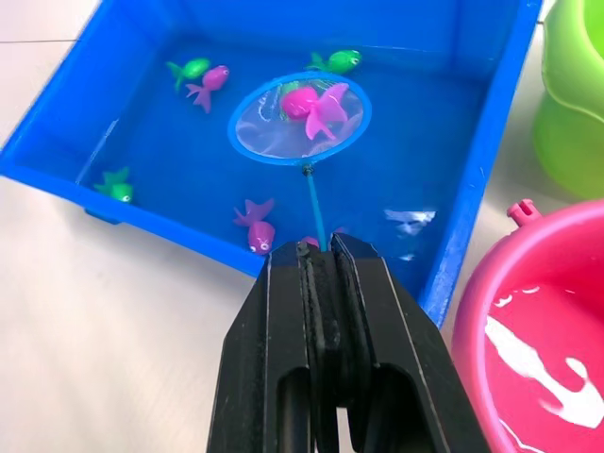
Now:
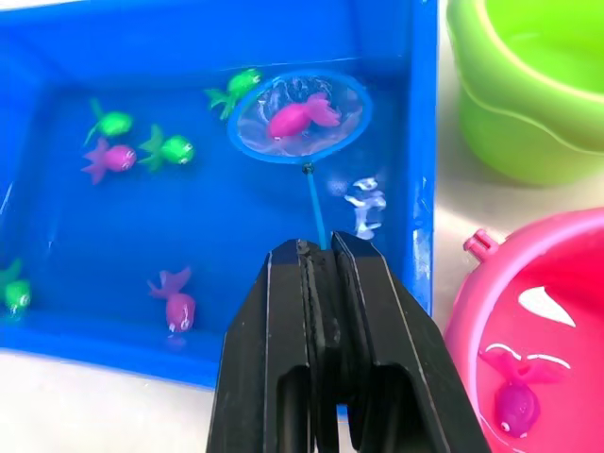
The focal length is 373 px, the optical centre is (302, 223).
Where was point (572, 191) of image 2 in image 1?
out of view
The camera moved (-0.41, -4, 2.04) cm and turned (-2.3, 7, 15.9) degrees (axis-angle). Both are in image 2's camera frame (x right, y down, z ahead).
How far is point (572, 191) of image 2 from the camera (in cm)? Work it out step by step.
In image 1: out of view, so can't triangulate
Depth by eye ~ 19.3 cm
